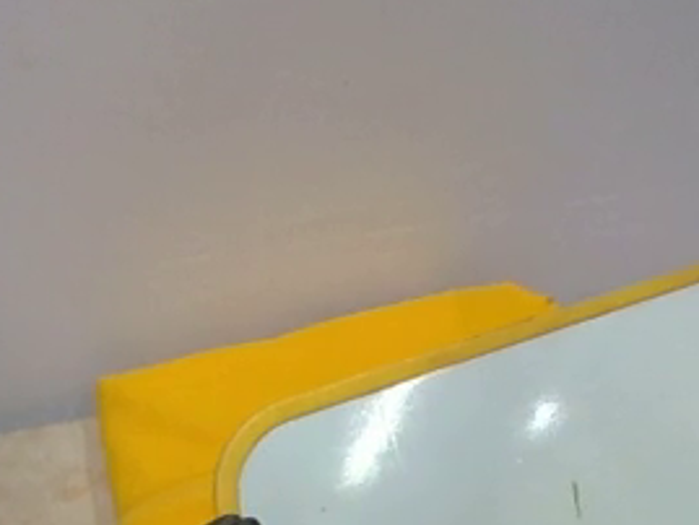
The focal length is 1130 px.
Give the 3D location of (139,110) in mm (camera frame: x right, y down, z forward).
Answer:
(-107, -79, 649)

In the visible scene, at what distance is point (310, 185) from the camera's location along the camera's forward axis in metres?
0.695

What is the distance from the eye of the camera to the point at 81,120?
2.117ft

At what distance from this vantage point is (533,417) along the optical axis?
0.330 m

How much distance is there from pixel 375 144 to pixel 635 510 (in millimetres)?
391

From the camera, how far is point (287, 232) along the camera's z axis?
706 millimetres

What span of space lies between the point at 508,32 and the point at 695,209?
203 mm

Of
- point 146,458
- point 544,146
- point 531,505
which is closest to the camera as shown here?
point 531,505

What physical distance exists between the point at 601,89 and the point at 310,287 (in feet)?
0.729

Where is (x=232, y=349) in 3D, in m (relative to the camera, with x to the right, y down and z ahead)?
(-0.067, 0.054, 0.706)

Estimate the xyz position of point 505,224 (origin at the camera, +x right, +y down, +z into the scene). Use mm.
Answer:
(104, -25, 743)

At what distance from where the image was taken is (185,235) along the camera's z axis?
69.0cm

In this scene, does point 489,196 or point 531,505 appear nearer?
point 531,505

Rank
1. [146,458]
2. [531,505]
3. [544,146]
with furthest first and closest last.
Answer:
1. [544,146]
2. [146,458]
3. [531,505]

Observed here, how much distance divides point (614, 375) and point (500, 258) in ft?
1.362

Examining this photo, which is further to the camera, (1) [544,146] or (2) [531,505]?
(1) [544,146]

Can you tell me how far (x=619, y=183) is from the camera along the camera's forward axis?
751mm

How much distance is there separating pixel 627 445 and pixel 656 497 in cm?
2.0

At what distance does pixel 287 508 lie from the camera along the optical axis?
300mm

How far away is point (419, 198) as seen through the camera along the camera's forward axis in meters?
0.719

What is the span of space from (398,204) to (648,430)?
0.388 meters

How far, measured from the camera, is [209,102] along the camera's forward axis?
65.8 centimetres
